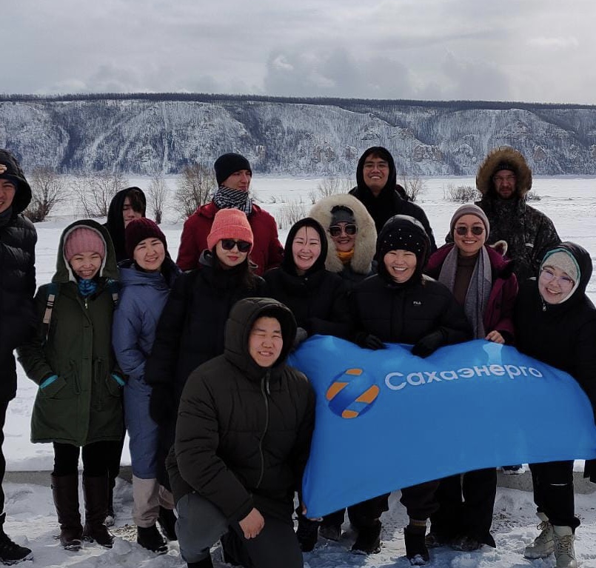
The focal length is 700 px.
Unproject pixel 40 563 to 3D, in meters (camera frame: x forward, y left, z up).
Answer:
(3.39, 1.26, -1.37)

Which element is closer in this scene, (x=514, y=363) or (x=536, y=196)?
(x=514, y=363)

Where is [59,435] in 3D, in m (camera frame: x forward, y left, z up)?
(3.51, 1.20, -0.76)

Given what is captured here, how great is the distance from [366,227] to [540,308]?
1095 mm

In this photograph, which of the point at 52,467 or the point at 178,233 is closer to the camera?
the point at 52,467

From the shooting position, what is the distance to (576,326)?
10.8ft

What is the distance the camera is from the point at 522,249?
14.7ft

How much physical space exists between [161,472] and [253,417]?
0.85m

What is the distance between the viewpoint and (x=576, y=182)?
5508cm

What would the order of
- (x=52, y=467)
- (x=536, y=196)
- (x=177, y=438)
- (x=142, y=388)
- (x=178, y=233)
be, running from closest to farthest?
(x=177, y=438)
(x=142, y=388)
(x=52, y=467)
(x=178, y=233)
(x=536, y=196)

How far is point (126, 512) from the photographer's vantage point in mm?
4325

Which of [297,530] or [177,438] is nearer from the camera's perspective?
[177,438]

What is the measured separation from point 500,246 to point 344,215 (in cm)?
107

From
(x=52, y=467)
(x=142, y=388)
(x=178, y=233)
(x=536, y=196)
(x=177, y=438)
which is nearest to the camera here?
(x=177, y=438)

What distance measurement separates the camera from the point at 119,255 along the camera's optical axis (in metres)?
4.85

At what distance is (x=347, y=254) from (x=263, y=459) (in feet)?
4.39

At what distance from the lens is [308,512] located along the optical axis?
10.2 ft

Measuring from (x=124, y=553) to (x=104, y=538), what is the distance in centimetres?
27

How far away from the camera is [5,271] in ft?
11.0

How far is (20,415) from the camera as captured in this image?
561 cm

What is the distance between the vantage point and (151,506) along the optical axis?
144 inches

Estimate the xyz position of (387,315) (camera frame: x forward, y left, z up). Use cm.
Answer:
(352, -45, -16)

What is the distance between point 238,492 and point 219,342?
0.78m
